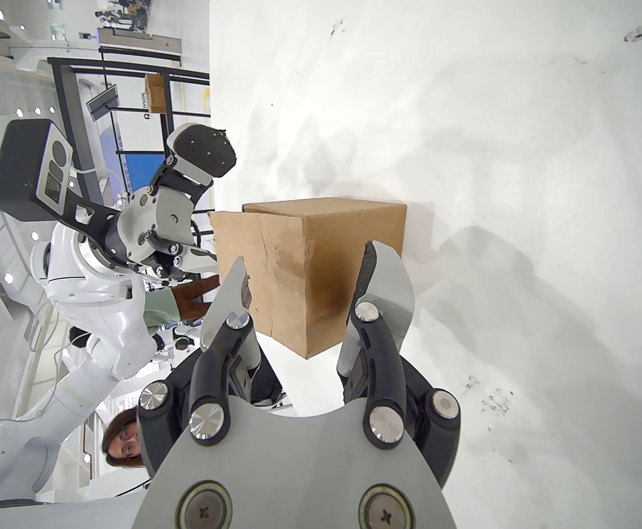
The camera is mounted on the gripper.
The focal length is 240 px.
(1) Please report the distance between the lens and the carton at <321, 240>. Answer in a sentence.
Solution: Relative to the camera, the carton at <321, 240> sits at a depth of 4.6 inches.
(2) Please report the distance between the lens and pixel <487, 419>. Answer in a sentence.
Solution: Relative to the camera, pixel <487, 419> sits at a depth of 5.0 inches.
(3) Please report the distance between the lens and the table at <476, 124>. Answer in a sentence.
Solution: Relative to the camera, the table at <476, 124> sits at a depth of 4.3 inches.
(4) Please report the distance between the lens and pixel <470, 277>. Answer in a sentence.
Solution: Relative to the camera, pixel <470, 277> sits at a depth of 4.9 inches.
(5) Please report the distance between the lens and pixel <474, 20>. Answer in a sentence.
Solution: Relative to the camera, pixel <474, 20> sits at a depth of 3.8 inches.
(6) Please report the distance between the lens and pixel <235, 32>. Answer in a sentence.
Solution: Relative to the camera, pixel <235, 32> sits at a depth of 12.3 inches.
